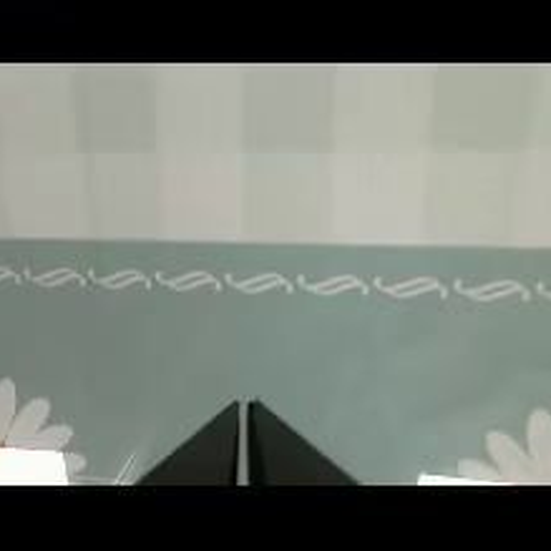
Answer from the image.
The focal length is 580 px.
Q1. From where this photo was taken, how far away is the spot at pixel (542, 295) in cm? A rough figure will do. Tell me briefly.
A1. About 28 cm.

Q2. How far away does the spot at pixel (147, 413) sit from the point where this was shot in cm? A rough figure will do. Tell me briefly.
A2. 32 cm or so.

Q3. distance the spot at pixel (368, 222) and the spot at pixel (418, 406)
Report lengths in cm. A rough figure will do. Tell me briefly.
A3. About 10 cm.

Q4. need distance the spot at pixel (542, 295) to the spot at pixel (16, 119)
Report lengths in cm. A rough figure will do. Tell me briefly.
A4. Looks like 27 cm.

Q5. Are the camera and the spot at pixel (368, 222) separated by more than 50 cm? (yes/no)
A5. No.

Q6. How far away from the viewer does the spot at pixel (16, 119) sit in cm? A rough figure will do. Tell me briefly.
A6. 28 cm from the camera.

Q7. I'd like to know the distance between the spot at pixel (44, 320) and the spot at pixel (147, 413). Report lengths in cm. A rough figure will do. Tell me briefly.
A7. It's about 8 cm.

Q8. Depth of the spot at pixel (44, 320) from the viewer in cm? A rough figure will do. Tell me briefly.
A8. The depth is 32 cm.

